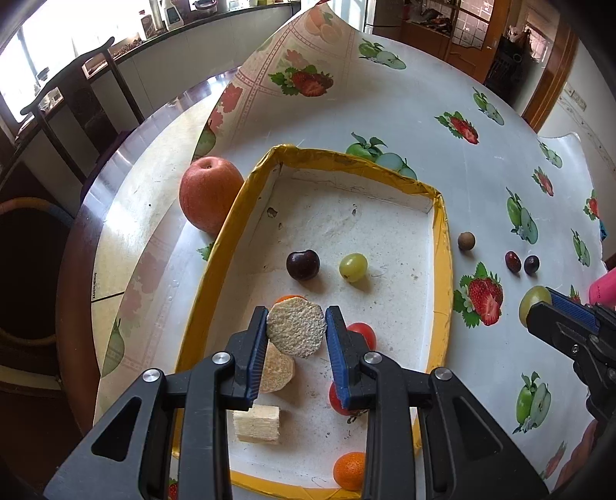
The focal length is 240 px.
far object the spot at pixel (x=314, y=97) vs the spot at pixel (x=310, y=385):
the spot at pixel (x=314, y=97)
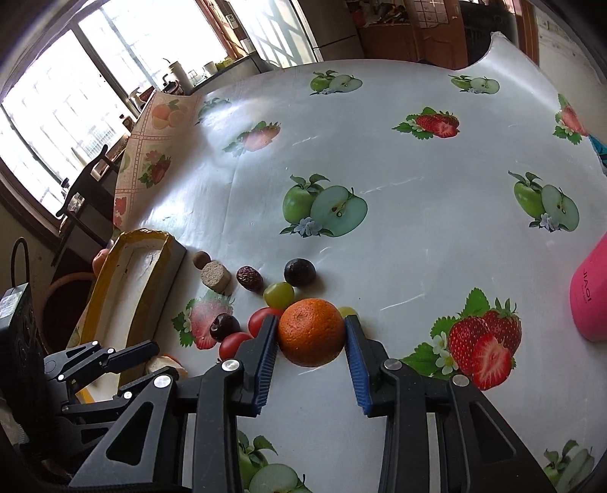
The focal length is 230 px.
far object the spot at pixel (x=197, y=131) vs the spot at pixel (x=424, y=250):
the spot at pixel (x=197, y=131)
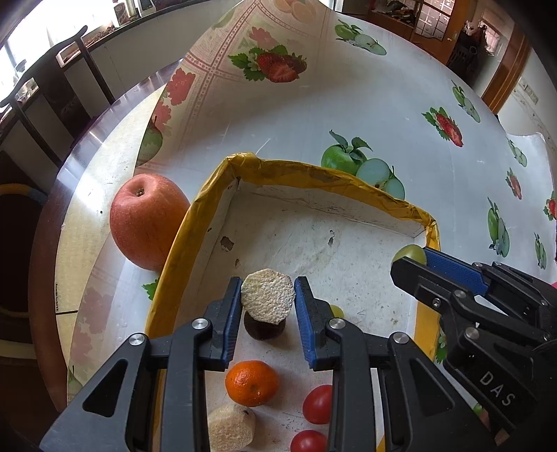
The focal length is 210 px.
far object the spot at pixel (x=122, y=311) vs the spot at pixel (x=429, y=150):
the spot at pixel (x=429, y=150)
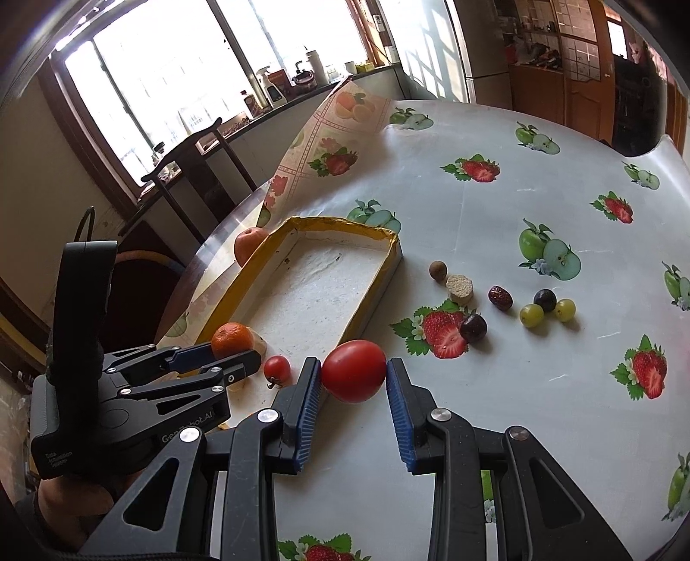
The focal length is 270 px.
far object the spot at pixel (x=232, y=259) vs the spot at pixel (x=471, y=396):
the spot at pixel (x=232, y=259)
